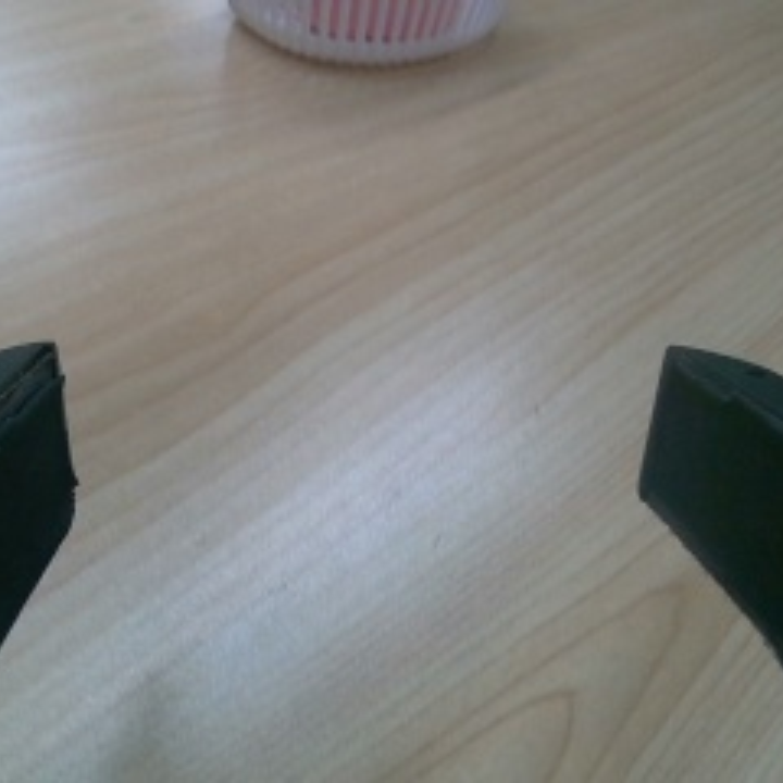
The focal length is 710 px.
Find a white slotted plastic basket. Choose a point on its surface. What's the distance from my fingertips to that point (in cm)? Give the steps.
Where the fingertips would meet: pixel (376, 404), depth ≈ 11.2 cm
White slotted plastic basket: pixel (422, 40), depth ≈ 27.8 cm
Ahead = object depth − fingertip depth = 27.8 − 11.2 = 16.6 cm
Right of the fingertips ≈ 3.3 cm
Down from the fingertips ≈ -14.1 cm
Straight-line distance = √(ahead² + right² + down²) = √(16.6² + 3.3² + (-14.1)²) = 22.0 cm
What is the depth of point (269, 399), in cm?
18.6
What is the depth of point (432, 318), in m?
0.21
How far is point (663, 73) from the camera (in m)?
0.31
